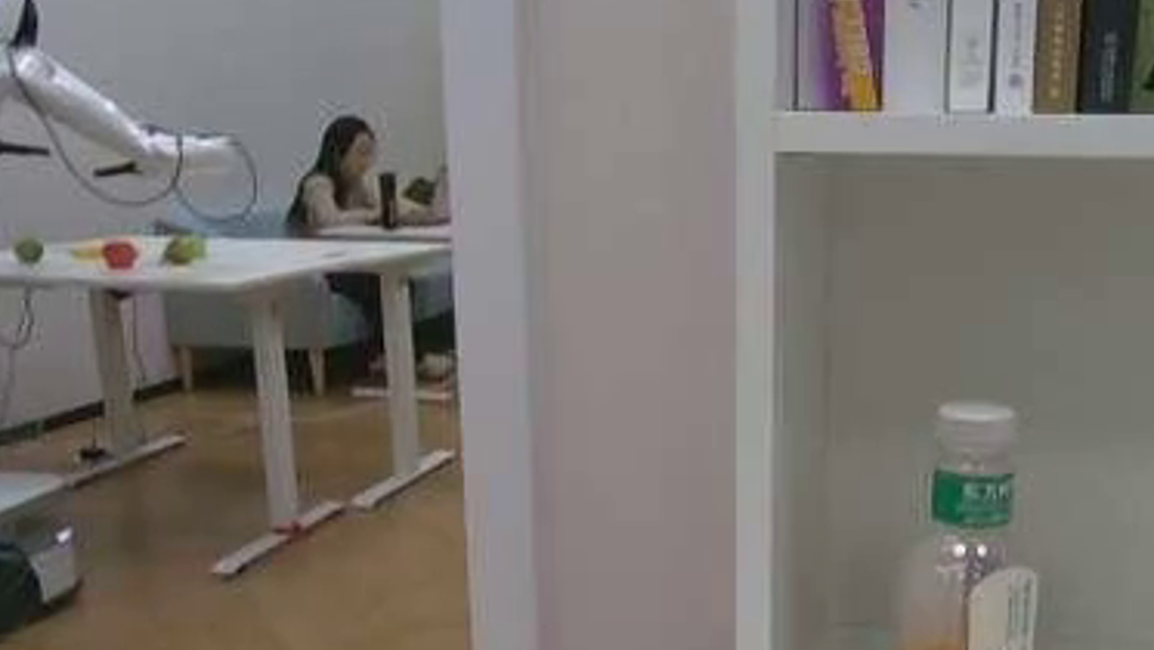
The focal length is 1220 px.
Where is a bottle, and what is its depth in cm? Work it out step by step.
Location: (963, 592)
Edge pixels: (902, 599), (1035, 604)
Apparent size = √((1035 - 902)² + (604 - 599)²) = 133 px
Actual size ≈ 6.6 cm
Depth = focal length · actual size / apparent size = 1220 · 6.6 / 133 = 60.5 cm
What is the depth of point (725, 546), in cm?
87.1
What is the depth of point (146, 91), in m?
4.84
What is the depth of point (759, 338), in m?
0.57
